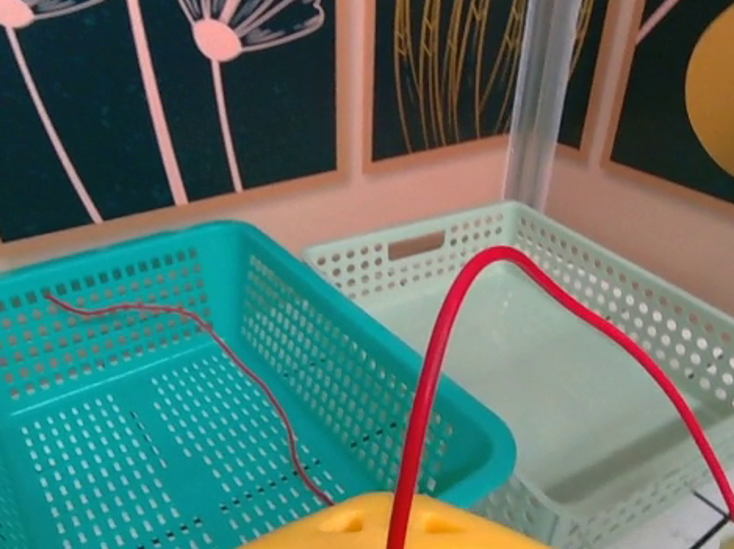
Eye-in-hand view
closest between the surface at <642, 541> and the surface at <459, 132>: surface at <642, 541>
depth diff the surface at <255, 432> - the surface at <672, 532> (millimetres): 70
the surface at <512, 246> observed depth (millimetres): 666
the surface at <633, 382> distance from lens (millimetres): 521
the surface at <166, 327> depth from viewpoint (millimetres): 530
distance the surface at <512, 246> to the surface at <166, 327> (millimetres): 362
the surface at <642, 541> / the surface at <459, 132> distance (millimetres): 475
